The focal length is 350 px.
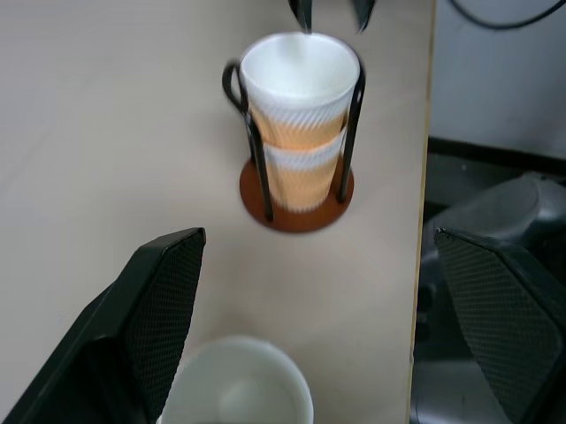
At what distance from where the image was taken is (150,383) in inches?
2.66

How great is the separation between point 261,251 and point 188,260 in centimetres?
21.2

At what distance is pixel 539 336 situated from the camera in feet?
0.205

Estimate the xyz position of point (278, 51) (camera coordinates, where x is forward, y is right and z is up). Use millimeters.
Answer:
(231, -3, 108)

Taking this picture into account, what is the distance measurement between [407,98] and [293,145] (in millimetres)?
212

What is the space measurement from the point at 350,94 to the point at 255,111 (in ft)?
0.194

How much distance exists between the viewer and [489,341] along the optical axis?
7.8cm

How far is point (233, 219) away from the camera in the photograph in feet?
1.038

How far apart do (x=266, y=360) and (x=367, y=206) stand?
0.563 ft

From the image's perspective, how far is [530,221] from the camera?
41.0 cm

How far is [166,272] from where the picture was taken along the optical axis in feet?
0.245

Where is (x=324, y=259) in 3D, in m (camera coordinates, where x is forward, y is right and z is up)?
(0.294, 0.034, -0.038)

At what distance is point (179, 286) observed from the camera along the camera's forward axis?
0.272 ft

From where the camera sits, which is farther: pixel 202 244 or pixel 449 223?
pixel 449 223

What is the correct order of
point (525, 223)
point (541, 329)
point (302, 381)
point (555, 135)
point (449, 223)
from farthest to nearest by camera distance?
point (555, 135) > point (449, 223) > point (525, 223) > point (302, 381) > point (541, 329)

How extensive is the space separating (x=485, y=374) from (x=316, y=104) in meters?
0.156

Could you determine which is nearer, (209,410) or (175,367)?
(175,367)

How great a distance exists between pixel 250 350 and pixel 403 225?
0.180 meters

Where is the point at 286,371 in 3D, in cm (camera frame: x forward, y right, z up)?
(18.3, 0.2, -8.4)

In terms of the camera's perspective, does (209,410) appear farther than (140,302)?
Yes

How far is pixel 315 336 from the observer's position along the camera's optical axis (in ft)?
0.861

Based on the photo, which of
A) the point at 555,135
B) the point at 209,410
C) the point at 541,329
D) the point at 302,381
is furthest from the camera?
the point at 555,135

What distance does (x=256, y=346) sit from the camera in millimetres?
180
